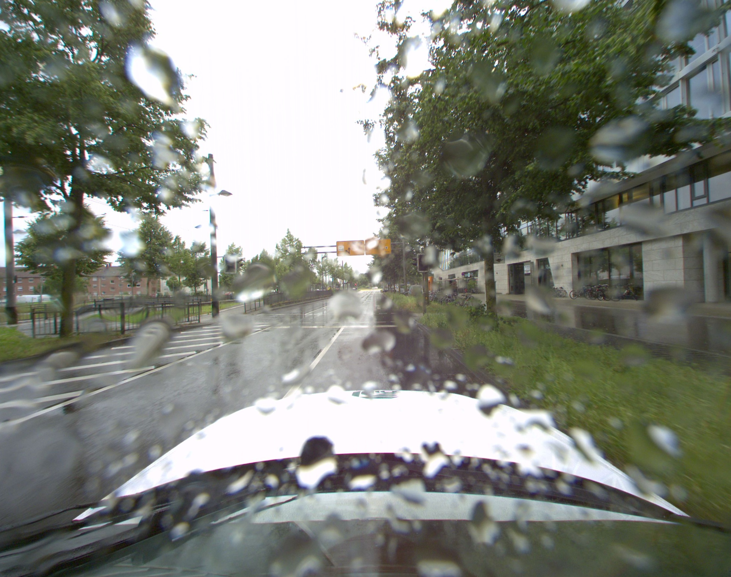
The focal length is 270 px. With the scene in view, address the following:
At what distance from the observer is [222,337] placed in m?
8.87

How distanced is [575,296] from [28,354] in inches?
1135

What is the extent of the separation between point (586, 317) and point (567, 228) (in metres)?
7.43

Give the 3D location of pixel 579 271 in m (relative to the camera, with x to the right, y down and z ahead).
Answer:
(17.10, -1.25, 22.35)

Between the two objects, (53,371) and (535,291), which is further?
(535,291)

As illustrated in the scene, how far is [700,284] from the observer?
48.0 feet

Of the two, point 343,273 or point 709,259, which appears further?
point 343,273

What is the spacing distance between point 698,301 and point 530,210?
1344 centimetres

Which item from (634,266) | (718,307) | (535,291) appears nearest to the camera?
(718,307)

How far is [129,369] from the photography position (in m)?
5.30

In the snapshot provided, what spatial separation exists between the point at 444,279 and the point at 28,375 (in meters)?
57.7

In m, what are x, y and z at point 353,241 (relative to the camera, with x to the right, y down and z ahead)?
(-2.01, -5.30, 32.07)

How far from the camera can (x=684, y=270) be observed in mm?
14585

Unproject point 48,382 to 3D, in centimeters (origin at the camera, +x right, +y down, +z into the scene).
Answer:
(-544, 159, 462)

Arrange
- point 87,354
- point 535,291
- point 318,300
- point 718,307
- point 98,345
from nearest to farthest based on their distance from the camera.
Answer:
point 87,354 < point 98,345 < point 718,307 < point 535,291 < point 318,300

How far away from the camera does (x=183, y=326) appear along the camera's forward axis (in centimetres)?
1040

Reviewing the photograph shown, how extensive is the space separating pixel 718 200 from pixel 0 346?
91.4 ft

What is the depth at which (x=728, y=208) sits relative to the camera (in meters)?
12.4

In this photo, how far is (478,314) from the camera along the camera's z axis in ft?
24.3

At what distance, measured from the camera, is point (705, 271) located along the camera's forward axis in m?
14.1

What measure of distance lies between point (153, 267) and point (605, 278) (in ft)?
167

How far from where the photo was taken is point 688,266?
48.0ft

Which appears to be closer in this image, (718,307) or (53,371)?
(53,371)
